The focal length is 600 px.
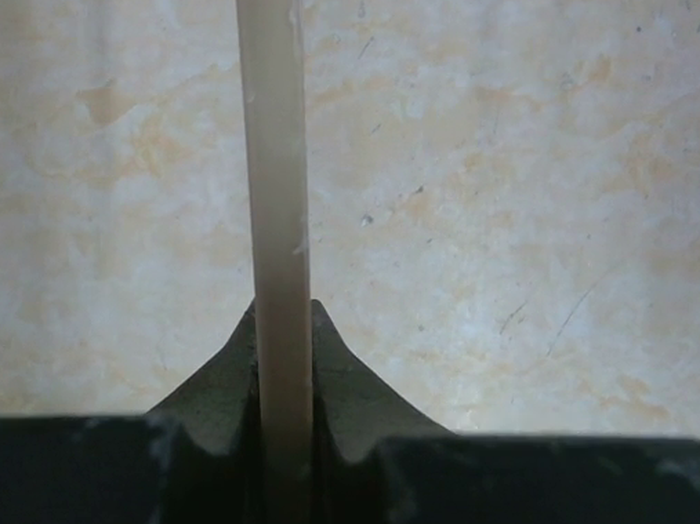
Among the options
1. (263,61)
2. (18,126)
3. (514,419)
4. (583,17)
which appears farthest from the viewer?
(514,419)

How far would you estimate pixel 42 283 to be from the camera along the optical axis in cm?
40.9

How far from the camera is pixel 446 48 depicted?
1.375 feet

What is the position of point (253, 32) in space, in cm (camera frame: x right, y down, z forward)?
(-1.2, -2.8, 7.1)

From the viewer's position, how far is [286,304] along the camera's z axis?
0.282 ft

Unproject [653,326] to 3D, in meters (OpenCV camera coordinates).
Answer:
(0.225, 0.047, 0.472)

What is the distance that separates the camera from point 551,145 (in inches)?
17.32

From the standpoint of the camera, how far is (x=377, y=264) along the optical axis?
438 millimetres

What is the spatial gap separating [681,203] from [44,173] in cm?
46.0

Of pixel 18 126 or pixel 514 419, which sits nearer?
pixel 18 126

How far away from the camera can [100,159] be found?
15.76 inches

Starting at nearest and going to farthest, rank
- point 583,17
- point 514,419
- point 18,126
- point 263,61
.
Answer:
1. point 263,61
2. point 18,126
3. point 583,17
4. point 514,419

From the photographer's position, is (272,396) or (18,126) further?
(18,126)

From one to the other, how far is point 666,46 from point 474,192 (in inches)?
6.70

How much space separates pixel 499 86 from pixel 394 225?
12.3cm

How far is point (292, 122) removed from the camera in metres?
0.08

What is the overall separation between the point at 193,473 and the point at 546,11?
45.5cm

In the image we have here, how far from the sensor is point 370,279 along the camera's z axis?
43.9 centimetres

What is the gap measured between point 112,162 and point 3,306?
0.13 meters

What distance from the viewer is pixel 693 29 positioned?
0.44 meters

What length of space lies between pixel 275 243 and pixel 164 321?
1.207ft

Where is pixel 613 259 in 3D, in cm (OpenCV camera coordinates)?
(19.2, -0.2, 46.0)
